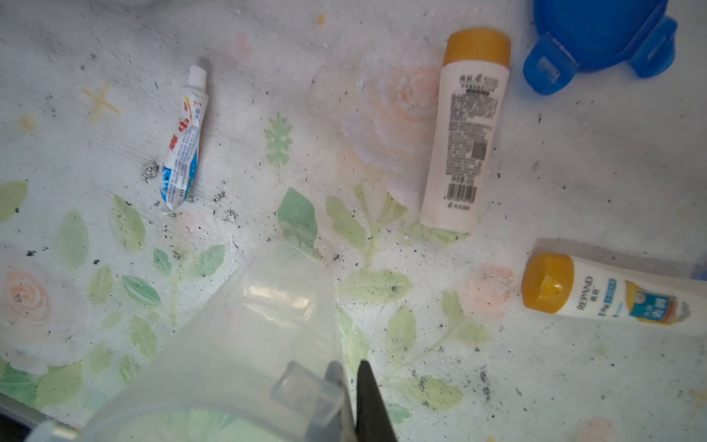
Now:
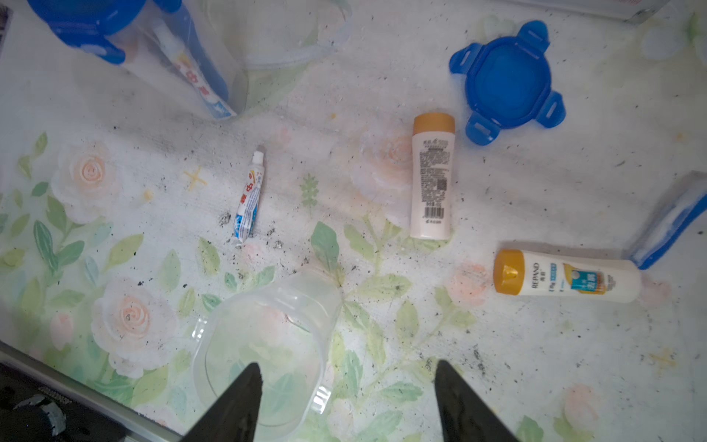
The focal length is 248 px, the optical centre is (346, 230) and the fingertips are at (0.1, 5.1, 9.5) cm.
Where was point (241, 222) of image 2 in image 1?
[169, 179]
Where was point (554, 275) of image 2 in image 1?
[610, 295]
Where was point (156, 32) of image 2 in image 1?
out of view
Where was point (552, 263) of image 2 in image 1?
[611, 279]
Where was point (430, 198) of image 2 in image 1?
[459, 171]
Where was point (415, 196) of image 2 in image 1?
[434, 164]
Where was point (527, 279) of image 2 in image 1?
[573, 296]
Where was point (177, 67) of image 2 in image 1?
out of view
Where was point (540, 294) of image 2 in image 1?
[584, 317]
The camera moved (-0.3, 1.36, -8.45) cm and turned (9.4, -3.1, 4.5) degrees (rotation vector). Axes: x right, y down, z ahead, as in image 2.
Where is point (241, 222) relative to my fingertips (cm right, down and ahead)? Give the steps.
Same point in image 1: (169, 179)
Lens distortion: small
Corrected for the turn = (169, 179) rotated by (-9.4, 3.1, -4.5) degrees = (189, 234)
Parallax in x = 189 − 241 = -52 px
Pixels from centre = 189 − 346 = -157 px
Depth = (focal length × move right − pixels from centre × move ahead) ÷ parallax = (248 × (-0.3) − (-157) × (-8.45)) ÷ (-52) = (-74.4 − 1326.65) ÷ (-52) = -1401.05 ÷ (-52) = 26.9 cm
Right of the camera = (x − centre x) × depth ÷ focal length = (241 − 346) × 26.9 ÷ 248 = -11.4 cm
Down from the camera = (y − centre y) × depth ÷ focal length = (222 − 230) × 26.9 ÷ 248 = -0.9 cm
Offset = (right, down, depth) − fingertips = (-11.4, -0.9, 26.9) − (0.1, 5.1, 9.5) = (-11.5, -6.0, 17.4) cm
Is that point where the fingertips would close? no
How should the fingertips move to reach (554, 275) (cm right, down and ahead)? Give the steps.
Same point in image 1: (610, 295)
Lens distortion: small
Corrected for the turn = (610, 295) rotated by (-9.4, 3.1, -4.5) degrees = (663, 322)
Parallax in x = 663 − 554 = 109 px
Pixels from centre = 663 − 346 = 317 px
Depth = (focal length × move right − pixels from centre × move ahead) ÷ parallax = (248 × (-0.3) − 317 × (-8.45)) ÷ 109 = (-74.4 − (-2678.65)) ÷ 109 = 2604.25 ÷ 109 = 23.9 cm
Right of the camera ≈ 20.1 cm
Down from the camera ≈ 4.0 cm
Offset = (right, down, depth) − fingertips = (20.1, 4.0, 23.9) − (0.1, 5.1, 9.5) = (20.0, -1.1, 14.4) cm
Is that point where the fingertips would close? no
